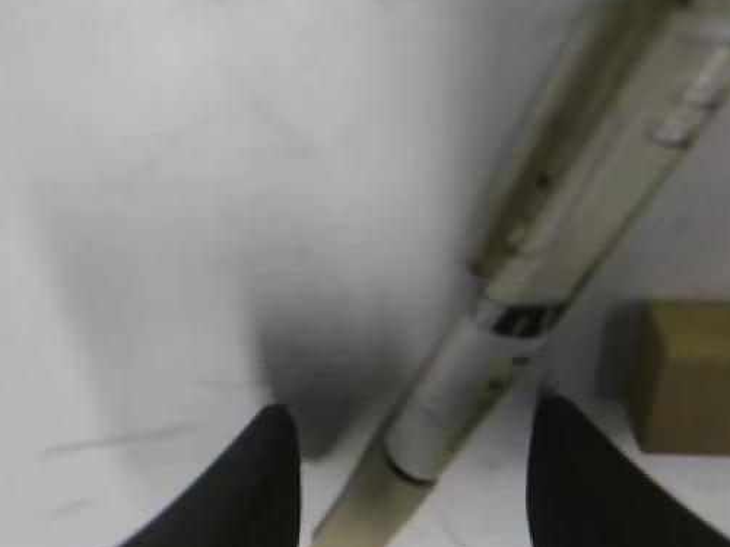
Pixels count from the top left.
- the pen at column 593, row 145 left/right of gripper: right
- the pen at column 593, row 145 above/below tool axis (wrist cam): up 2.2 inches
